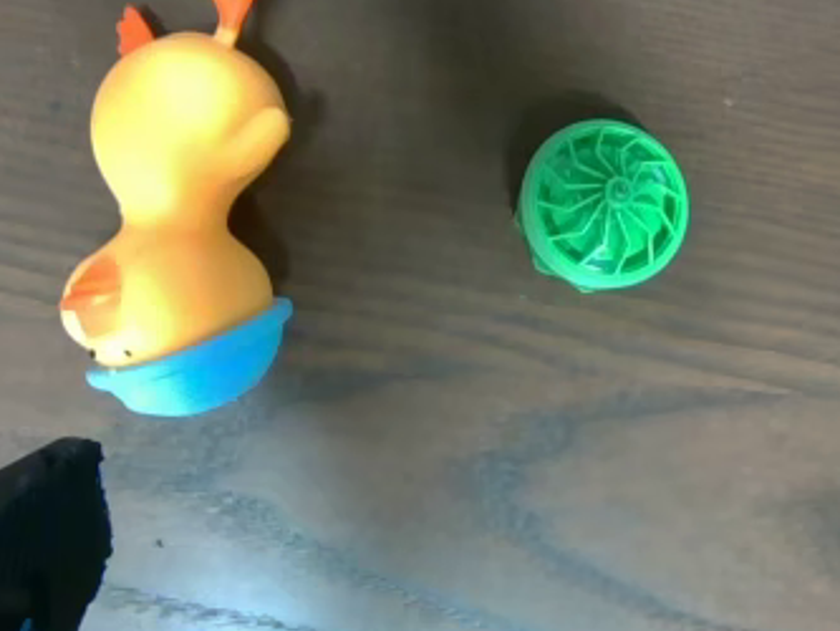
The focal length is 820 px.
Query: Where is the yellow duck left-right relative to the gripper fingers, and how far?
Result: My estimate is 7.7 cm left.
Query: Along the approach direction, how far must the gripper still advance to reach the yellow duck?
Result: Close to 13.2 cm.
